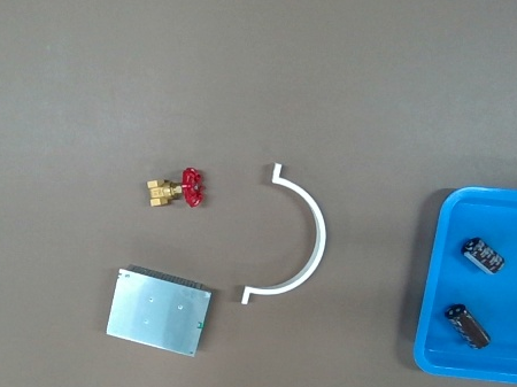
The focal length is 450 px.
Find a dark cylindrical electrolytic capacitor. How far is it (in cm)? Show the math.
Location: (457, 314)
Edge pixels: (450, 305), (483, 346)
Span in pixels = √((483 - 450)² + (346 - 305)²) = 53 px
True span ≈ 7.1 cm
Distance = focal length · true span / span in pixels = 450 · 7.1 / 53 = 60.3 cm
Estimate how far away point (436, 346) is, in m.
0.638
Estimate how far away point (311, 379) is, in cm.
66.2
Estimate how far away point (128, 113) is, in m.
0.606
